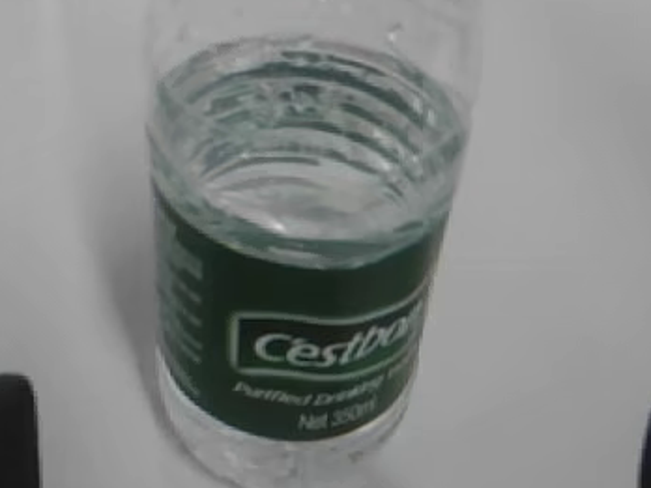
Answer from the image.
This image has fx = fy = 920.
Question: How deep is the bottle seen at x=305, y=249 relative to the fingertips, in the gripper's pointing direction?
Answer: 3.6 cm

